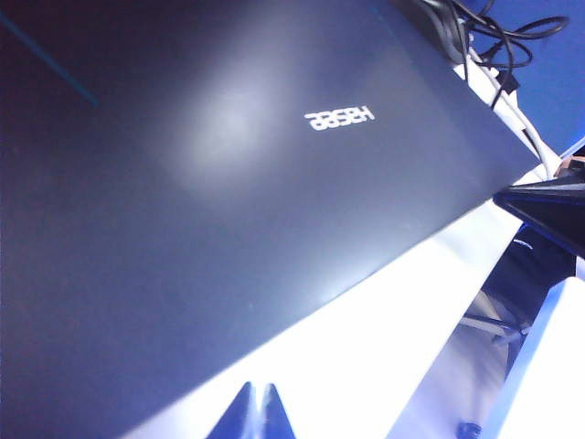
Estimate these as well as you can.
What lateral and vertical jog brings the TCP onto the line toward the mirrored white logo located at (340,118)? About 2.8 cm right and 2.4 cm up.
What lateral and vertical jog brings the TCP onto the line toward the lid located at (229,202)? About 1.5 cm left and 1.7 cm up.
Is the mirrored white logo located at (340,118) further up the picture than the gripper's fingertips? Yes.
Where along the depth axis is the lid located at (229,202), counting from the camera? About 13.9 cm from the camera.
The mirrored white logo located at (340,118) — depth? 20.6 cm, roughly.
